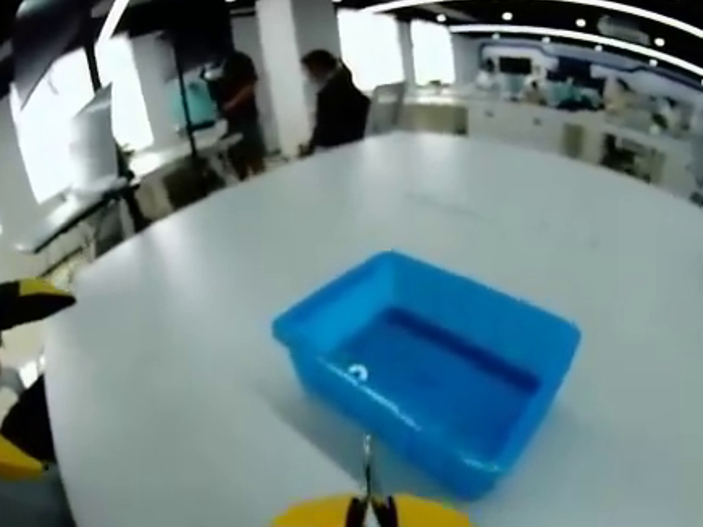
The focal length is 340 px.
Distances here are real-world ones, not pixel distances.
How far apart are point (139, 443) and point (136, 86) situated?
431.0cm

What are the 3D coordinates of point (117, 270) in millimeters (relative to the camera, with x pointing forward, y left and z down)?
(501, 409, -7)

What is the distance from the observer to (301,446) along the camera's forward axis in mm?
196

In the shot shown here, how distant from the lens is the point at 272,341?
0.950ft

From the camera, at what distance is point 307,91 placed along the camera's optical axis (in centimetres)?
342.9

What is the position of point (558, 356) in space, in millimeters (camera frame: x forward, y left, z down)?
(183, -132, 54)

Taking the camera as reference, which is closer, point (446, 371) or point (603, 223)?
point (446, 371)

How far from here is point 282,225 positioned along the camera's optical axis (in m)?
0.516

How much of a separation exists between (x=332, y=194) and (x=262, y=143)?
2.134m

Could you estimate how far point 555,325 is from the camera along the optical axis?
19.0 cm

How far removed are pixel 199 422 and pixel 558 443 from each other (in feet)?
0.838

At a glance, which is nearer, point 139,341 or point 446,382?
point 446,382

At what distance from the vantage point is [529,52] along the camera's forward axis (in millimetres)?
4038

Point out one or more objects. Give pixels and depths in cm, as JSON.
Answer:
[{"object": "blue container", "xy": [495, 401], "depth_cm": 20.3}]

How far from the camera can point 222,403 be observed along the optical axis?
235mm

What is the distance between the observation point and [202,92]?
4.794 ft

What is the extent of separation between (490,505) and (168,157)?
2380 millimetres

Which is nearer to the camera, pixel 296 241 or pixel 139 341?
pixel 139 341
